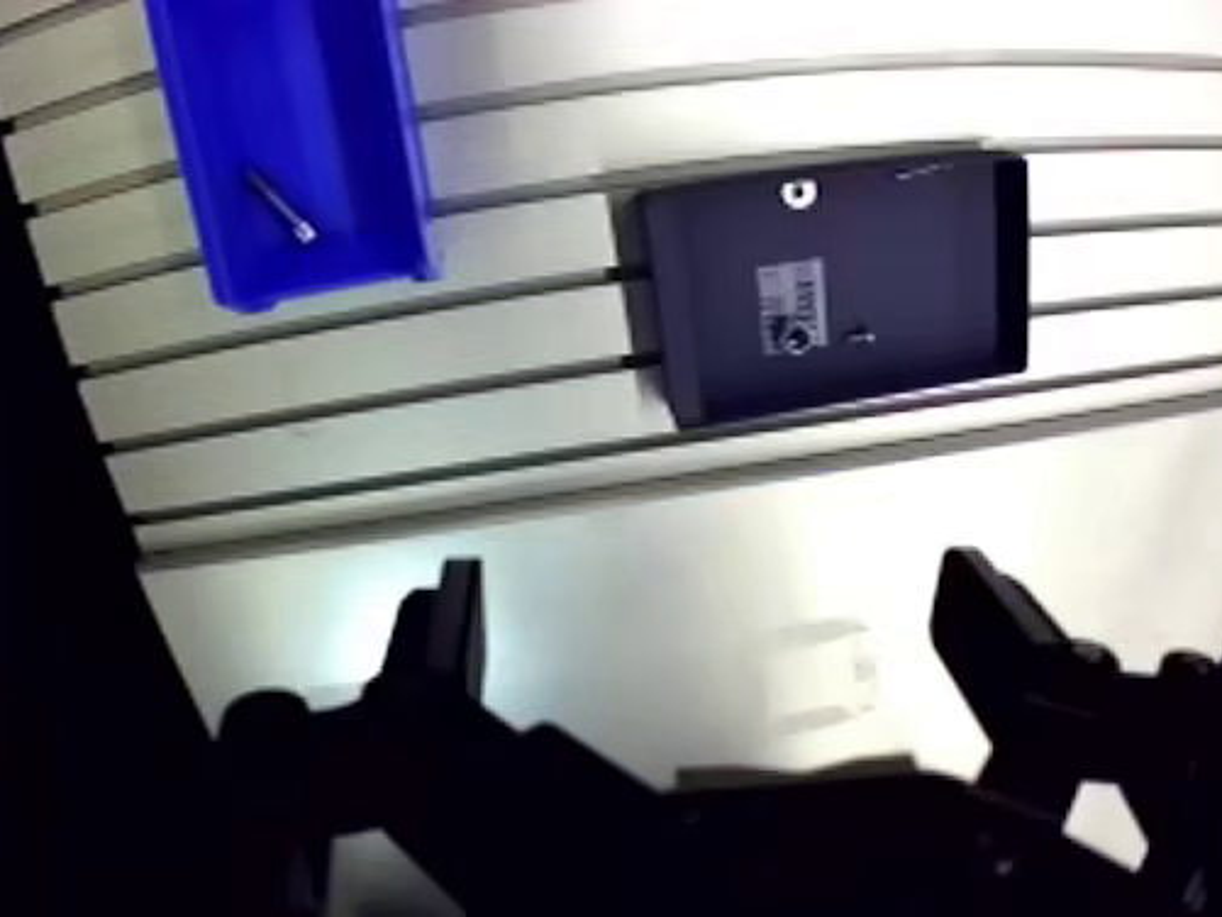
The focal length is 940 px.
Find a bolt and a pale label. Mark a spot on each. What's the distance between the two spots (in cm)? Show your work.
Bolt: pixel (276, 208), depth ≈ 44.7 cm
Pale label: pixel (786, 306), depth ≈ 48.5 cm
Difference across the image ≈ 26.8 cm
Depth difference = 48.5 - 44.7 = 3.8 cm
Straight-line distance = √(difference across the image² + depth difference²) = √(26.8² + 3.8²) = 27.1 cm
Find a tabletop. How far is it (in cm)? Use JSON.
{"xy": [376, 367], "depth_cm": 50.0}
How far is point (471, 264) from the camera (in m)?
0.477
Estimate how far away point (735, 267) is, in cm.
47.5
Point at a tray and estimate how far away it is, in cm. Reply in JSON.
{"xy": [937, 271], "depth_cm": 47.7}
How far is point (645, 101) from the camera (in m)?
0.439
